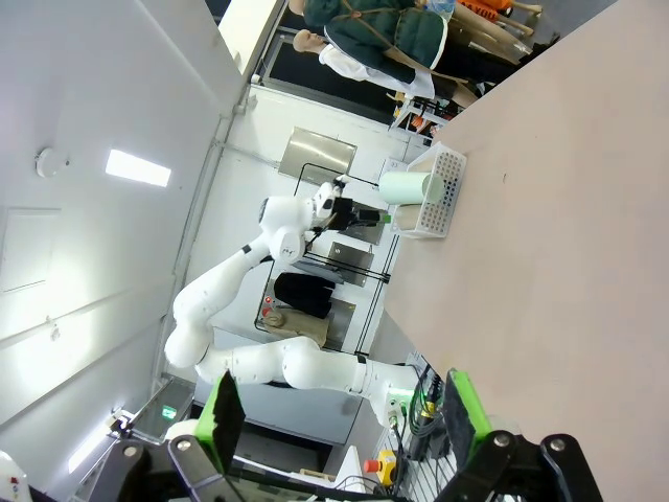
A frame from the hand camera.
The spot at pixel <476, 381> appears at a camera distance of 49.6 cm.
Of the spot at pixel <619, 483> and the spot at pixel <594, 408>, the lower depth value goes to the spot at pixel <619, 483>.
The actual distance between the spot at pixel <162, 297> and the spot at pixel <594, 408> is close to 393.2 cm.
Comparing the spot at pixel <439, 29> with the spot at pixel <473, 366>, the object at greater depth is the spot at pixel <439, 29>.
